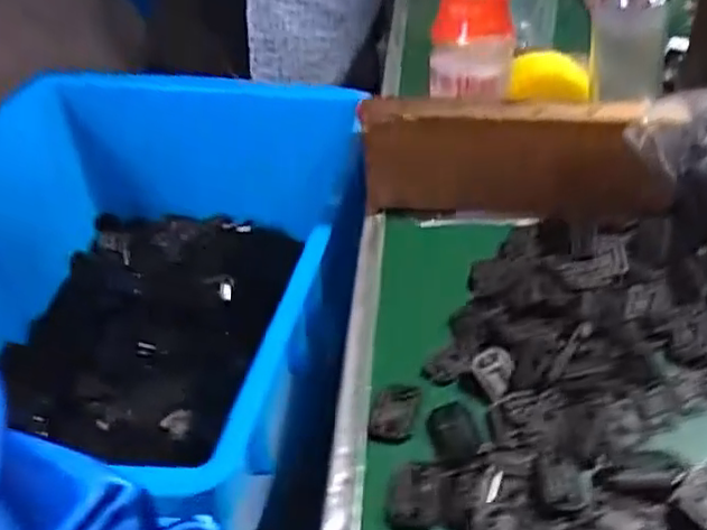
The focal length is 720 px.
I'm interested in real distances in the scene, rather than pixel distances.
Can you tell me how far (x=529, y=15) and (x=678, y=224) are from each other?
0.286 m

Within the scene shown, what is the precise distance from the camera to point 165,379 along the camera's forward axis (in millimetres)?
732

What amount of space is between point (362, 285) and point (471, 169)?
135 millimetres

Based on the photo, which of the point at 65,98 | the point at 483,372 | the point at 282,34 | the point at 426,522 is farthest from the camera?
the point at 282,34

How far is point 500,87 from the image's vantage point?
58.5cm

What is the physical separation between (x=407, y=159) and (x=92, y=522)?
15.04 inches

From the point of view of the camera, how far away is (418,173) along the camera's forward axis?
598 millimetres

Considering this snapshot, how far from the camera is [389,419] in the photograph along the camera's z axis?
435mm

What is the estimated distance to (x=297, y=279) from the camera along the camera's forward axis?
575 mm

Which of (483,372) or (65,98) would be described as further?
(65,98)

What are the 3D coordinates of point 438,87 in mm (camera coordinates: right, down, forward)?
(70, -143, 591)

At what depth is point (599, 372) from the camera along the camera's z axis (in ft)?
1.433

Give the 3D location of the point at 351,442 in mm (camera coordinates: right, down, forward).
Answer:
(-1, 105, 427)

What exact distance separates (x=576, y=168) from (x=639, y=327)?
0.152 metres

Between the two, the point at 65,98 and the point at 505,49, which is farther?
the point at 65,98

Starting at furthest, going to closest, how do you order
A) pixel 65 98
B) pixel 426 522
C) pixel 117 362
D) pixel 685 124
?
pixel 65 98
pixel 117 362
pixel 685 124
pixel 426 522

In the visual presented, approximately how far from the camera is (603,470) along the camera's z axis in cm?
38.3

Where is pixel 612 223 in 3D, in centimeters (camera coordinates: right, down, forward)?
(19.7, -3.2, 53.2)

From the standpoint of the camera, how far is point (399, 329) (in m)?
0.689

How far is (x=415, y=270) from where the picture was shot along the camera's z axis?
0.640 meters

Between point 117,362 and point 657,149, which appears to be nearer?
point 657,149

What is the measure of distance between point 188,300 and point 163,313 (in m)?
0.031

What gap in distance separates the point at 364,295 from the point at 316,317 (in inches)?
2.46
